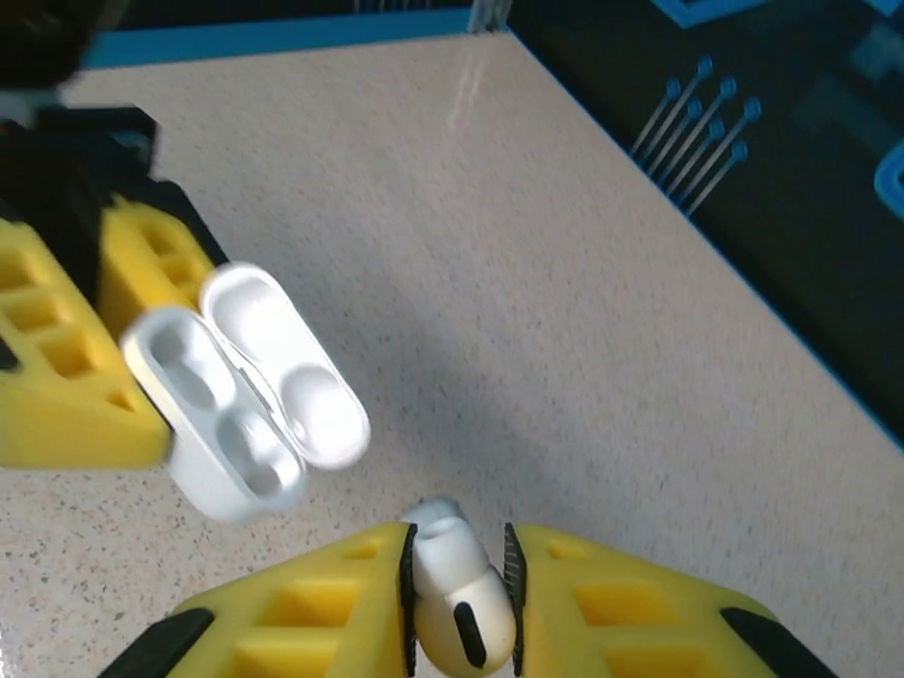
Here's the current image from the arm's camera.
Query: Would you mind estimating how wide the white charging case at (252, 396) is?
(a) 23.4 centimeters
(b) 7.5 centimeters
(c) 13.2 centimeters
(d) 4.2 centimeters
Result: d
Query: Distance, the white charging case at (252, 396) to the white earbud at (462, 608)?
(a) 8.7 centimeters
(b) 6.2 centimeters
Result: a
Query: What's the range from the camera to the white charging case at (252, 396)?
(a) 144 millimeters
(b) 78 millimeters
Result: a
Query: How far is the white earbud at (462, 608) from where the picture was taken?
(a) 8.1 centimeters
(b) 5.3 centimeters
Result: a
